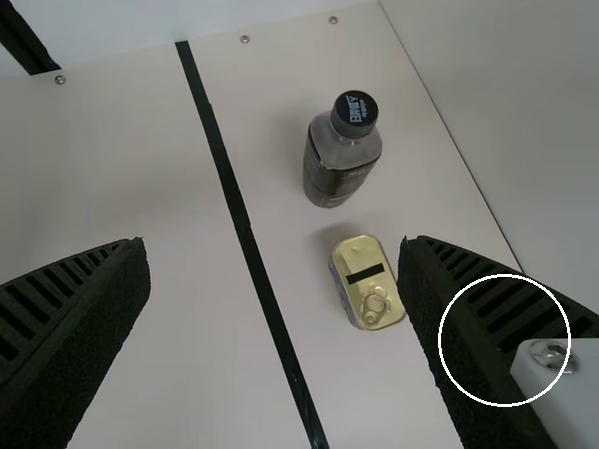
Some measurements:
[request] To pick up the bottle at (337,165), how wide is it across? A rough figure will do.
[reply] Maybe 0.07 m.
